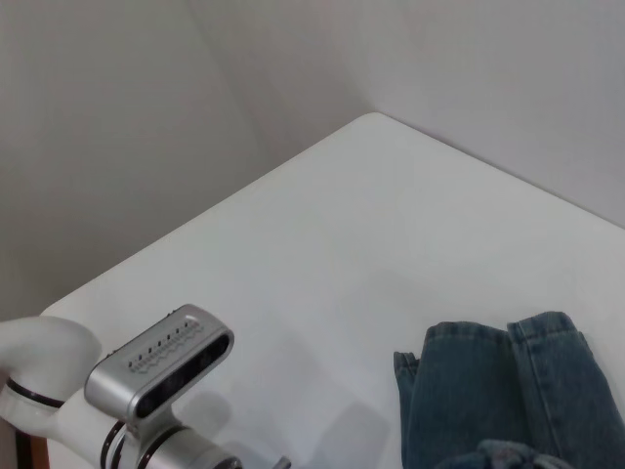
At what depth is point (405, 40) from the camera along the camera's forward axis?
0.70m

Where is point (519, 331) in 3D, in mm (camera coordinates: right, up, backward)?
(167, -80, -497)

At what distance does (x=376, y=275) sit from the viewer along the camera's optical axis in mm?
653

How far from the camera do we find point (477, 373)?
476 millimetres

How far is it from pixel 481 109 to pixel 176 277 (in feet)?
1.45

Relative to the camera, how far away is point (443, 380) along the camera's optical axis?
1.570 feet

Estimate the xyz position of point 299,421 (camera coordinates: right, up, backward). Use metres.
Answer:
(-0.018, -0.170, -0.544)

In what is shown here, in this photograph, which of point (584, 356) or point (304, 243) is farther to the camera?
point (304, 243)

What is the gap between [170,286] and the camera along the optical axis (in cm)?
78.5

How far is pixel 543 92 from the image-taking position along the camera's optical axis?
547 millimetres

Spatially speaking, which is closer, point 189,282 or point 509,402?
point 509,402

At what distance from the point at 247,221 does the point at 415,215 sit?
0.25 m

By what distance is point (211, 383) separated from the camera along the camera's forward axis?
2.046 feet

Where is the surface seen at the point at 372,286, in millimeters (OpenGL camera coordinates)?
(58, -55, -640)

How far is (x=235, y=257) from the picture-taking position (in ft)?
2.56

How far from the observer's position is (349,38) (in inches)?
32.66

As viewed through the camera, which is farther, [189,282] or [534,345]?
[189,282]

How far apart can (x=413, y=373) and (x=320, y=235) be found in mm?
280

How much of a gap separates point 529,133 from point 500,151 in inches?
2.87

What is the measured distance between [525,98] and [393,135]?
0.30 m

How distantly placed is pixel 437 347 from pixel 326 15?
536mm
